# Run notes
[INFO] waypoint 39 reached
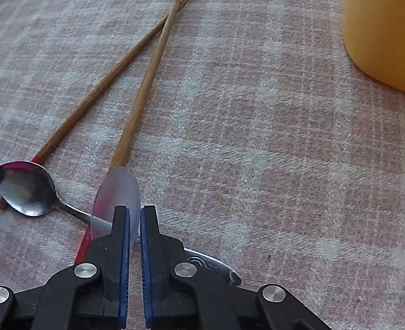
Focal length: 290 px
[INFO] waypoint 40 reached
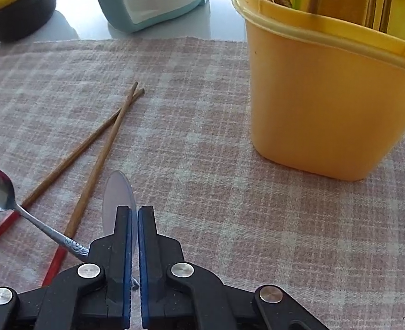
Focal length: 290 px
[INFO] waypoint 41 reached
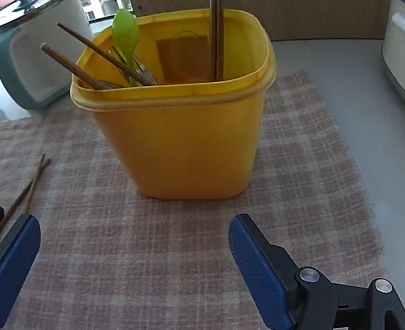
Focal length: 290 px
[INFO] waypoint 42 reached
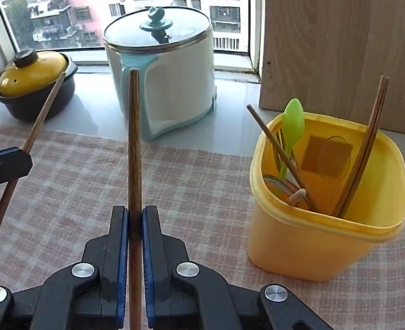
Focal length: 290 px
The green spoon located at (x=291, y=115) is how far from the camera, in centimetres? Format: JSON {"answer_cm": 25.3}
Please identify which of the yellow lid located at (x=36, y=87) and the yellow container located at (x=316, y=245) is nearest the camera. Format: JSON {"answer": "yellow container"}
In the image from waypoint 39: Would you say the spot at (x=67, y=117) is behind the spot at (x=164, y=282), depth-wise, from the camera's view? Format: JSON {"answer": true}
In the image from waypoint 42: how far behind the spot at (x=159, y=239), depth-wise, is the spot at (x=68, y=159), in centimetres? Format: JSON {"answer_cm": 31.0}
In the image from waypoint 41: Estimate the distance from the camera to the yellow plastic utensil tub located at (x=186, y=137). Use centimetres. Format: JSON {"answer_cm": 18.9}
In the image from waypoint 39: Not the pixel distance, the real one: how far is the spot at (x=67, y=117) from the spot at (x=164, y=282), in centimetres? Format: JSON {"answer_cm": 14.7}
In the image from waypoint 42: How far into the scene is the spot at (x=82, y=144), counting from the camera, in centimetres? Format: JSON {"answer_cm": 42.8}
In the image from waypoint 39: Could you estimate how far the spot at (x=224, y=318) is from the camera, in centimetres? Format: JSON {"answer_cm": 6.4}
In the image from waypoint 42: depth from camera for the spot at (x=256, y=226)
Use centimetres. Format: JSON {"answer_cm": 25.3}
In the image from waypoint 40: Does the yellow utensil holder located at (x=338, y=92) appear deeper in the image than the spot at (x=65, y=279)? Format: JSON {"answer": true}
